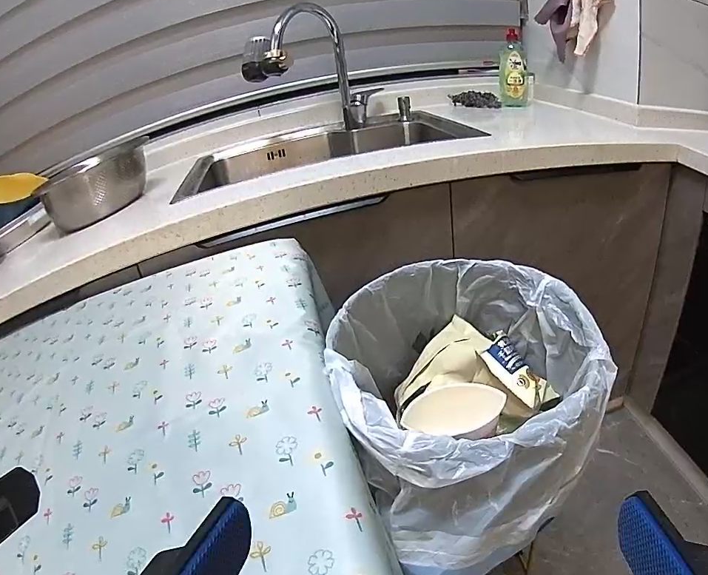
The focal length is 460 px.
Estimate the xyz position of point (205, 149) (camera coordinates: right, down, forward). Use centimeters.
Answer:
(-39.1, -36.6, 111.4)

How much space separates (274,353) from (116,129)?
3.355 ft

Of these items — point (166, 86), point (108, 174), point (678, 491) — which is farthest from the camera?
point (166, 86)

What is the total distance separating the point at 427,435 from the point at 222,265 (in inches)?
16.45

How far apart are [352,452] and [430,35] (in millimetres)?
1195

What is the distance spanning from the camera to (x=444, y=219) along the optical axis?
73.4cm

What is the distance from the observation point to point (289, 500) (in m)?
0.265

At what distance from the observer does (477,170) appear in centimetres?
69.2

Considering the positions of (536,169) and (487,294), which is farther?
(536,169)

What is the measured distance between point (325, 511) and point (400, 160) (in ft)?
1.807

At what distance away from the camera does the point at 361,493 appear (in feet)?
0.879

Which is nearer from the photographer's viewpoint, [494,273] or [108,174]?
[494,273]

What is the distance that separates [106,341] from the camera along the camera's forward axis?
1.671 feet

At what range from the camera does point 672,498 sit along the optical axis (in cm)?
83.5

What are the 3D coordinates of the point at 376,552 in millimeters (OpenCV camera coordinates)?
(8, 148, 228)

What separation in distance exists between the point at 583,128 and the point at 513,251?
1.056 feet

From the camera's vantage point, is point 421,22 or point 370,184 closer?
point 370,184

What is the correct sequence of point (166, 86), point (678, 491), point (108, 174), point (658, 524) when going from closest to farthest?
point (658, 524) → point (108, 174) → point (678, 491) → point (166, 86)

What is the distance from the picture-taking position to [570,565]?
777mm

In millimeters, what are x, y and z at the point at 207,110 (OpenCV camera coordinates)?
(-398, -477, 1117)

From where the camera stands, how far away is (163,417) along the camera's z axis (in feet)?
1.186

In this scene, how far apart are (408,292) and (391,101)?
0.816 m

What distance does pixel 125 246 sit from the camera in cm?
62.7
